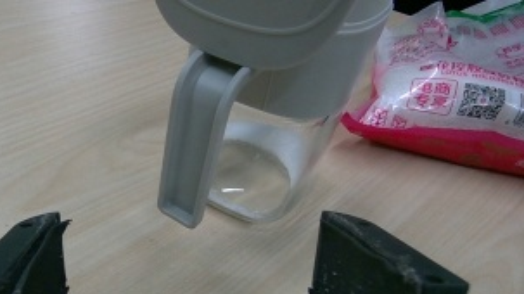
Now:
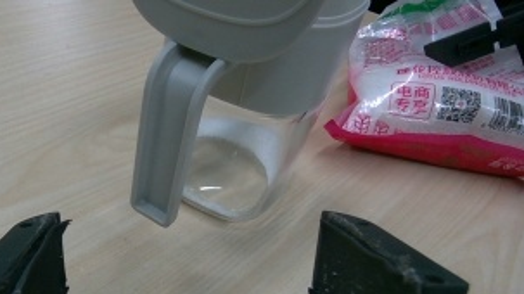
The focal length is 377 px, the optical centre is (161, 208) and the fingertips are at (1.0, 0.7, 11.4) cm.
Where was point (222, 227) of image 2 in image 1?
[245, 228]
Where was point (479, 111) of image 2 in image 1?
[503, 108]
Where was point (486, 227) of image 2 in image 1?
[516, 228]
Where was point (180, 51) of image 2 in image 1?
[207, 59]
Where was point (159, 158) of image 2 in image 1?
[187, 162]
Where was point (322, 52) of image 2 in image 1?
[346, 57]
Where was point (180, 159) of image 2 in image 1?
[207, 163]
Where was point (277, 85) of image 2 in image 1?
[301, 90]
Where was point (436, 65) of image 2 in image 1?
[461, 62]
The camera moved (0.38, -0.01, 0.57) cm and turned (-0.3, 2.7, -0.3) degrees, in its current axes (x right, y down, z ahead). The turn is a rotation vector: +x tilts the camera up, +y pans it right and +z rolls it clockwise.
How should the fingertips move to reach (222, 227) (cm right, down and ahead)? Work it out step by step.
Match in image 1: (245, 228)
Lens distortion: small
Without the rotation = (245, 228) rotated by (0.3, -2.7, 0.3) degrees = (226, 226)
Shift in x = 226 - 222 = 4 px, too small to triangulate
Estimated depth ≈ 19.6 cm
Right of the camera = (x - centre x) · depth / focal length = (222 - 161) · 19.6 / 377 = 3.2 cm
Down from the camera = (y - centre y) · depth / focal length = (227 - 208) · 19.6 / 377 = 1.0 cm
Offset = (right, down, depth) - fingertips = (3.2, 1.0, 19.6) - (1.0, 0.7, 11.4) = (2.2, 0.3, 8.2) cm
If I closed now, would that point be between the fingertips? no
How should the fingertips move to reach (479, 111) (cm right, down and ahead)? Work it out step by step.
Match in image 1: (503, 108)
Lens distortion: small
Without the rotation = (503, 108) rotated by (0.3, -2.7, 0.3) degrees = (473, 112)
Shift in x = 473 - 479 = -6 px, too small to triangulate
Estimated depth ≈ 22.5 cm
Right of the camera ≈ 19.3 cm
Down from the camera ≈ -5.8 cm
Offset = (right, down, depth) - fingertips = (19.3, -5.8, 22.5) - (1.0, 0.7, 11.4) = (18.3, -6.5, 11.1) cm
If I closed now, would that point be between the fingertips? no
